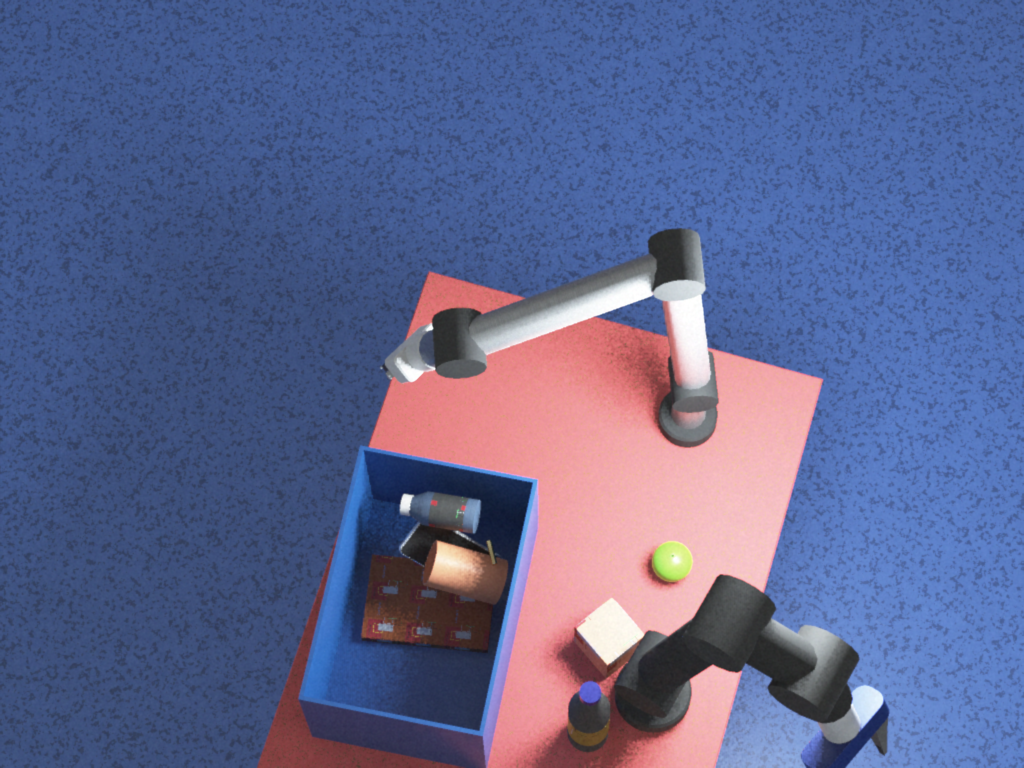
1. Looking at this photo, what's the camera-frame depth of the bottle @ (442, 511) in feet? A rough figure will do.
12
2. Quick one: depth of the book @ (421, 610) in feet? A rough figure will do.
12
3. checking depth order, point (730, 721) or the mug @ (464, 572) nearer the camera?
mug @ (464, 572)
